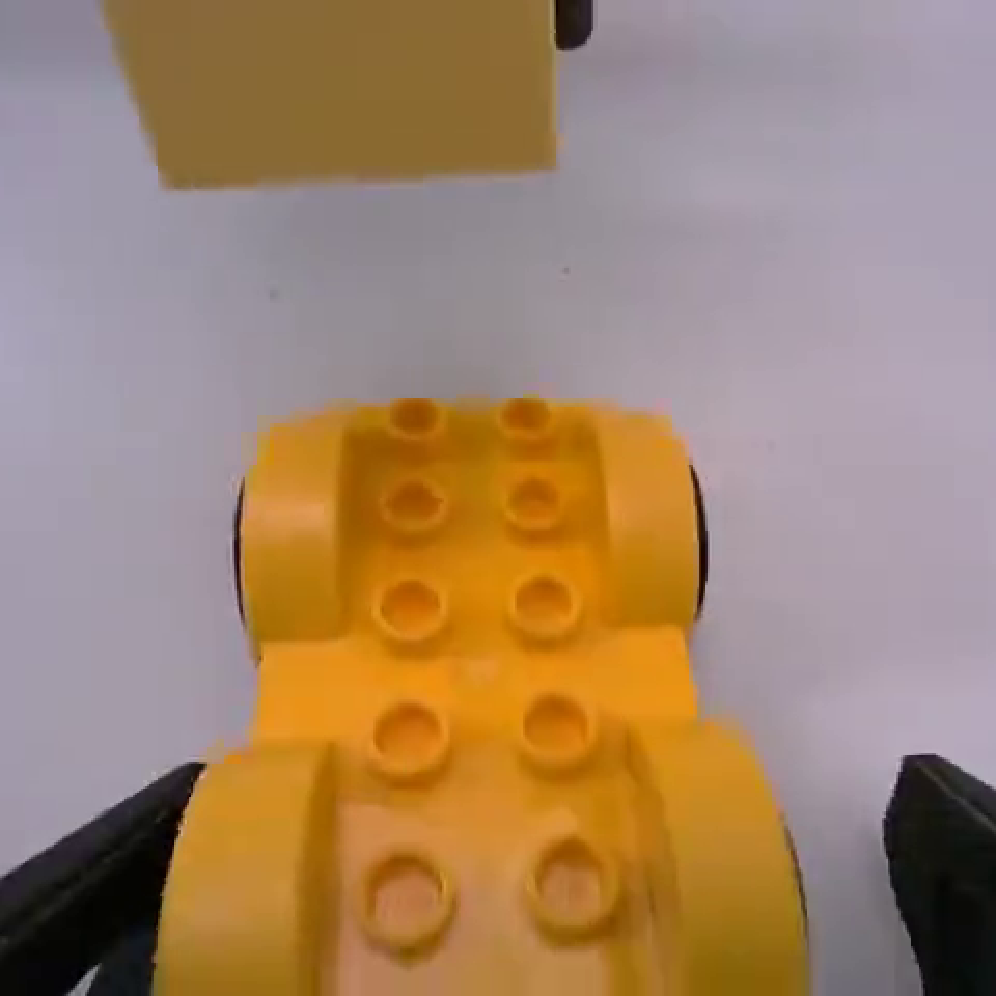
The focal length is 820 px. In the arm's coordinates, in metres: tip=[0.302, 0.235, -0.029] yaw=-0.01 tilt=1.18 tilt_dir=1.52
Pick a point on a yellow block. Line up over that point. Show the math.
Yellow block: pixel (258, 92)
Where the gripper would land: (564, 806)
Offset right in the image ≈ -0.028 m
Offset up in the image ≈ 0.026 m
Image right, in the arm's axes = (cos(yaw), sin(yaw)) = (cos(-0.01), sin(-0.01)) = (1.000, -0.010)
Image up, in the arm's axes = (-sin(yaw), cos(yaw)) = (0.010, 1.000)
Move = offset right · image right + offset up · image up = -0.028 · (1.000, -0.010) + 0.026 · (0.010, 1.000) = (-0.028, 0.026) m
New position = tip + move = (0.302, 0.235) + (-0.028, 0.026) = (0.274, 0.261) m
Distance to move = √((-0.028)² + 0.026²) = 0.038 m
Lined up before moving (within 0.02 m)? 0.038 ≥ 0.02, so no
